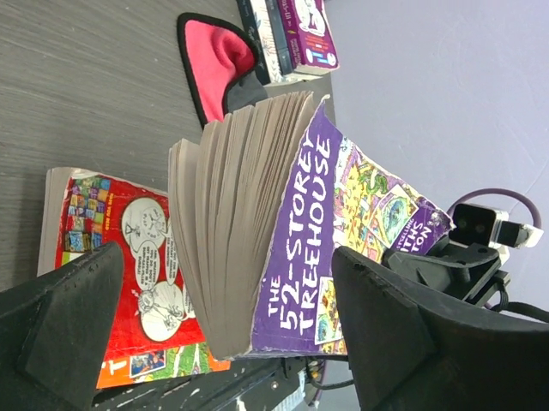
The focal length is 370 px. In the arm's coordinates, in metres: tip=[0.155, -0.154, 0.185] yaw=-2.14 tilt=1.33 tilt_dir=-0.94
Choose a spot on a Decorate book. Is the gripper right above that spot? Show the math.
Decorate book: pixel (281, 194)
Going straight down, the gripper lands at: (7, 273)
Error right in the picture ≈ 0.034 m
Error up in the picture ≈ 0.032 m
Picture right, in the arm's axes = (cos(yaw), sin(yaw)) = (cos(-2.14), sin(-2.14)) = (-0.539, -0.842)
Picture up, in the arm's axes = (-sin(yaw), cos(yaw)) = (0.842, -0.539)
Move = error right * picture right + error up * picture up = 0.034 * (-0.539, -0.842) + 0.032 * (0.842, -0.539) = (0.009, -0.046) m
Goal = tip + move = (0.155, -0.154) + (0.009, -0.046) = (0.164, -0.200) m
Distance to move = sqrt(0.009^2 + (-0.046)^2) = 0.047 m
Lined up (within 0.02 m)? 0.047 >= 0.02, so no
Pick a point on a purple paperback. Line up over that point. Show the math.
Purple paperback: pixel (352, 207)
Going straight down, the gripper lands at: (7, 273)
Error right in the picture ≈ 0.114 m
Error up in the picture ≈ 0.041 m
Picture right, in the arm's axes = (cos(yaw), sin(yaw)) = (cos(-2.14), sin(-2.14)) = (-0.539, -0.842)
Picture up, in the arm's axes = (-sin(yaw), cos(yaw)) = (0.842, -0.539)
Move = error right * picture right + error up * picture up = 0.114 * (-0.539, -0.842) + 0.041 * (0.842, -0.539) = (-0.027, -0.118) m
Goal = tip + move = (0.155, -0.154) + (-0.027, -0.118) = (0.128, -0.272) m
Distance to move = sqrt((-0.027)^2 + (-0.118)^2) = 0.121 m
Already lined up (within 0.02 m)? 0.121 >= 0.02, so no
